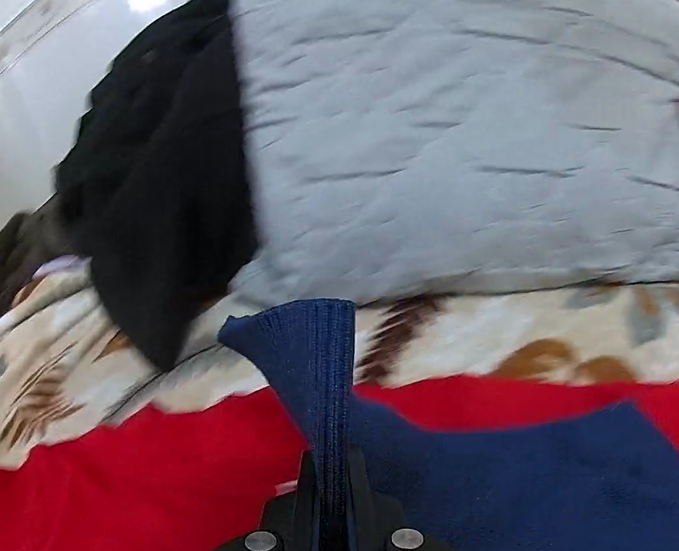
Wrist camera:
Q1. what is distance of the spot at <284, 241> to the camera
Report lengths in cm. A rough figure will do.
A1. Roughly 31 centimeters from the viewpoint.

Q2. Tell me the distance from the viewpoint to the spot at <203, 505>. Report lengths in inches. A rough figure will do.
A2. Estimated at 8 inches.

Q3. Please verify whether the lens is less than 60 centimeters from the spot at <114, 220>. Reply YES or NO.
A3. YES

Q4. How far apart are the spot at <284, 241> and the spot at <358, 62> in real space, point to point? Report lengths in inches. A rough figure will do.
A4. Looks like 6 inches.

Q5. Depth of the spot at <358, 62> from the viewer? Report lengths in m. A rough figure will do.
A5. It's roughly 0.29 meters from the lens.

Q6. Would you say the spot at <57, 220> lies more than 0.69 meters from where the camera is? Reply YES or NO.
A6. NO

